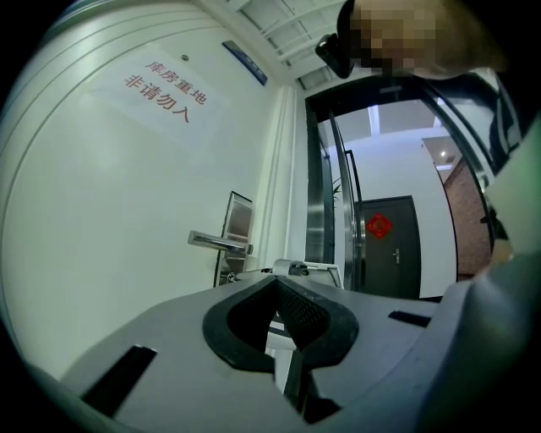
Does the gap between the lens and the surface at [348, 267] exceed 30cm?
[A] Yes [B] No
[A] Yes
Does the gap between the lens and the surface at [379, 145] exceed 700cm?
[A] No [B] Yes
[A] No
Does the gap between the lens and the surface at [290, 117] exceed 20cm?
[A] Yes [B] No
[A] Yes
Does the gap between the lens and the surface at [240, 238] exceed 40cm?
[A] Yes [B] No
[B] No
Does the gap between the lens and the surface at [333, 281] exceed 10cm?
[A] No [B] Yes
[B] Yes
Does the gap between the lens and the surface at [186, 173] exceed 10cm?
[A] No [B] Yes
[B] Yes
